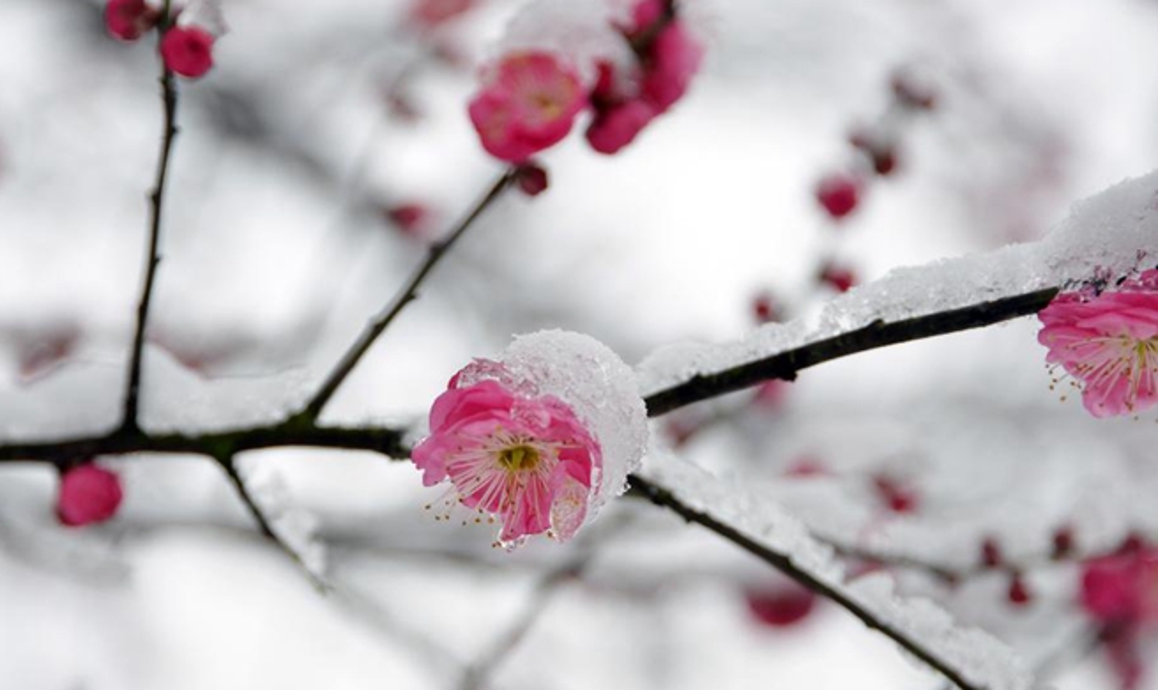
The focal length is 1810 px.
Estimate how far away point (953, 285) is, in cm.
23.3
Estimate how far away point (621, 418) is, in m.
0.228
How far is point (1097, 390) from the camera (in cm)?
25.2
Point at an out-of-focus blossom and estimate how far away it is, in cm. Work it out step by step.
Position in the image: (527, 105)
Edges: (483, 145), (570, 66)
Size in pixels = √((570 - 483)² + (145 - 66)²) = 118 px
Physical size ≈ 1.9 cm
Distance from the camera = focal length × physical size / size in pixels = 1810 × 1.9 / 118 = 29.1 cm
